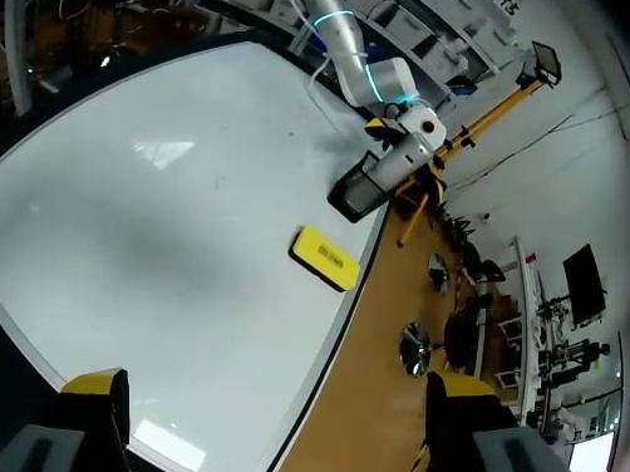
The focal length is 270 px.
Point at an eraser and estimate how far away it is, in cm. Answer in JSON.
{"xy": [326, 259], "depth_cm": 38.0}
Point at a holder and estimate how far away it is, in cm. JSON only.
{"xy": [362, 188], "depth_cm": 41.5}
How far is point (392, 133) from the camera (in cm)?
38.3
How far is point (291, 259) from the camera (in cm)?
38.1
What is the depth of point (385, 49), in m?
1.440
